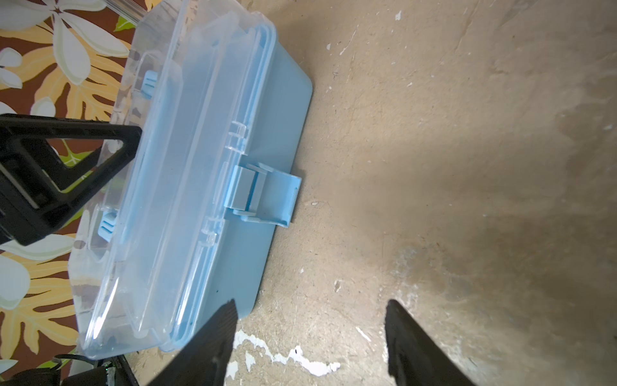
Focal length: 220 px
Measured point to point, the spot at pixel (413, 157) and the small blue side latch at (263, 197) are 12.6 cm apart.
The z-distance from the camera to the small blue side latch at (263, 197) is 19.2 cm.
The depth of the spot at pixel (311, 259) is 20.2 cm.
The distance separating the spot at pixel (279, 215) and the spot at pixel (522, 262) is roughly 17.3 cm.
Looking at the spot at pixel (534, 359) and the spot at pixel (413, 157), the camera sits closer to the spot at pixel (534, 359).
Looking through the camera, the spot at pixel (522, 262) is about 12.2 cm away.
